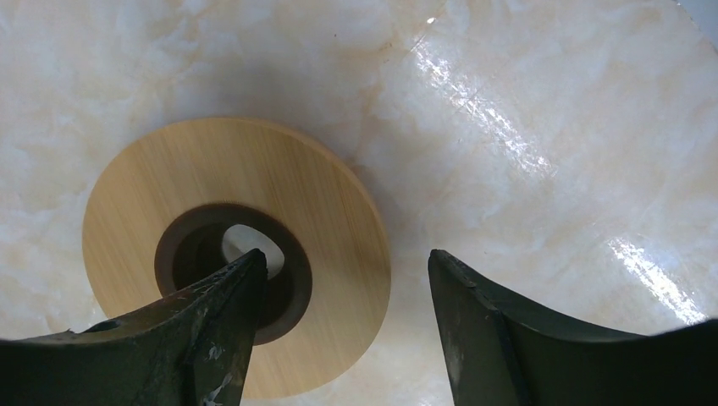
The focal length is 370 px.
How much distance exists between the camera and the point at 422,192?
15.2 centimetres

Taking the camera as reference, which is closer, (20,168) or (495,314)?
(495,314)

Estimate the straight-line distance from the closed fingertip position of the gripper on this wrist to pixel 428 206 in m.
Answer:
0.039

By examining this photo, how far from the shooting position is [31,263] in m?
0.172

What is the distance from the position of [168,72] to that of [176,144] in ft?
0.124

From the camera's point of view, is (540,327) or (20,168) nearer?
(540,327)

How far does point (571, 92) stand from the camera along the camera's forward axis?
0.449 feet

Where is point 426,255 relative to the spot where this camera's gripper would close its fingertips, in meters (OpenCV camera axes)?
(0.033, 0.002, 0.012)

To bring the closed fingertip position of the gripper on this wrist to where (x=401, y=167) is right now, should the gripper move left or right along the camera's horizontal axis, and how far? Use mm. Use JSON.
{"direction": "right", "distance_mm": 21}

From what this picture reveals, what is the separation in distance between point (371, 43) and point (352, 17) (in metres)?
0.011

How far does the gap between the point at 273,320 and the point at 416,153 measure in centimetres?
8.8

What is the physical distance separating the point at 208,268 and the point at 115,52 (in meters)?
0.093

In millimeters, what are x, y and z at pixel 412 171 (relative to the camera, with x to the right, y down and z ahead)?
(22, -14, 149)

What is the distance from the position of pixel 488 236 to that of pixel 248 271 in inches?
3.88

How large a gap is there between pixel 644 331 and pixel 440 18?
0.543 feet

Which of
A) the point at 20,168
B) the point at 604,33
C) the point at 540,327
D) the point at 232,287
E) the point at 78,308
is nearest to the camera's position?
the point at 540,327

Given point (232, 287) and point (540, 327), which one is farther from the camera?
point (232, 287)

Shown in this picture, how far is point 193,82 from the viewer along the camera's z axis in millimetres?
143

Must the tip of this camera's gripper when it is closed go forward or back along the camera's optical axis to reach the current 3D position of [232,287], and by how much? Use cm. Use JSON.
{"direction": "back", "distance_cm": 4.3}

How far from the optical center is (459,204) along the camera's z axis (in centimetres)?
15.3

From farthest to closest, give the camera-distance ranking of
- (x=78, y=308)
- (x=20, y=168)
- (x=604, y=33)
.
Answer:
(x=78, y=308), (x=20, y=168), (x=604, y=33)

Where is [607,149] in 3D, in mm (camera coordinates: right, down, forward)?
(98, -22, 143)

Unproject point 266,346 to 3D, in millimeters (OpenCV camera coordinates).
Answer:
(-38, 58, 149)

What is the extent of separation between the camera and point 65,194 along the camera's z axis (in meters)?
0.160

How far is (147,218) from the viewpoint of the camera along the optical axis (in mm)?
134

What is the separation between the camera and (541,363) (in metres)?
0.062

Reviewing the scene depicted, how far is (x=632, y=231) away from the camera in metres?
0.152
